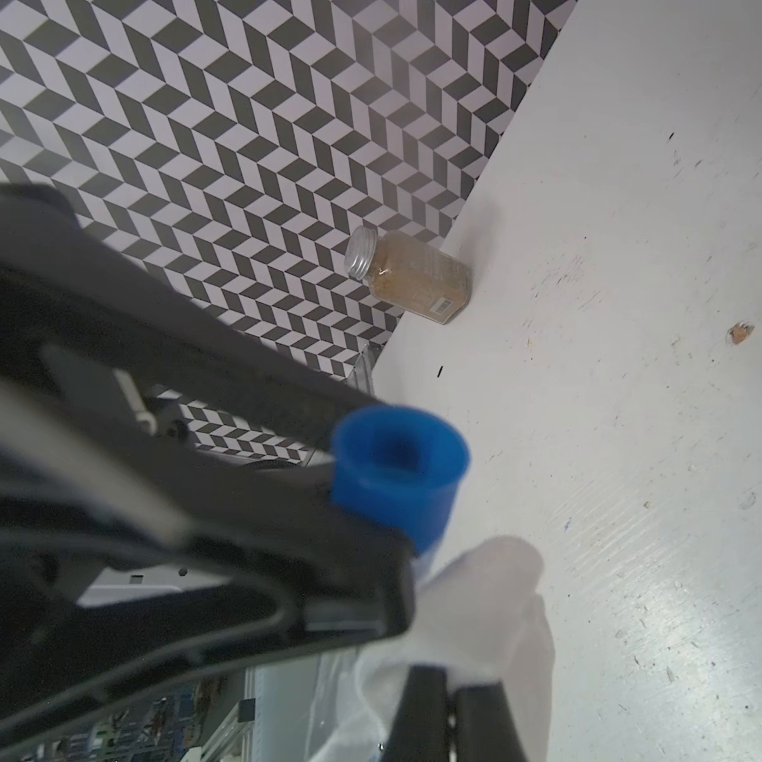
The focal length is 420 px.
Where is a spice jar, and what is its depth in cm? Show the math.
Location: (410, 277)
Opposite edges: (347, 246), (468, 302)
Span in the image = √((468 − 347)² + (302 − 246)²) = 133 px
Actual span ≈ 12.4 cm
Depth = focal length × actual span / span in the image = 420 × 12.4 / 133 = 39.2 cm
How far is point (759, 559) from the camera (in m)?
0.18
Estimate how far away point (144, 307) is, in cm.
6.4
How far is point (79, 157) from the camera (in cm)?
41.5
